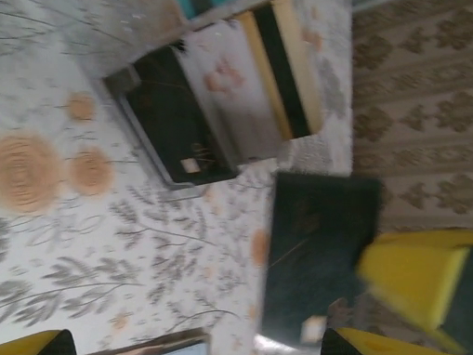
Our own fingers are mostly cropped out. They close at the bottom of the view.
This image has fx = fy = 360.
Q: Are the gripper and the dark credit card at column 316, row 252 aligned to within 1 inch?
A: No.
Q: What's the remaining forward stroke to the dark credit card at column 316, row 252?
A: 2.9 inches.
